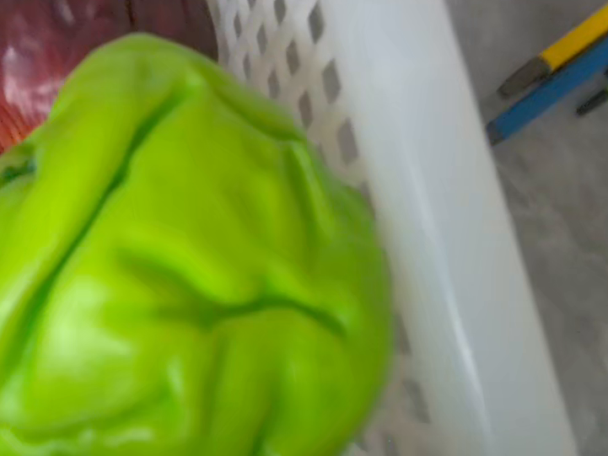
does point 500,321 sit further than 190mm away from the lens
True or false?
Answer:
false
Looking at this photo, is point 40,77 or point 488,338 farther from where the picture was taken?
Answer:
point 40,77
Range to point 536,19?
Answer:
205mm
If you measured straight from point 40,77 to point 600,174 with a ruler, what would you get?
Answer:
172mm
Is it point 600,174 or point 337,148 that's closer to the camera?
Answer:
point 337,148
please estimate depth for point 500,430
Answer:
85mm
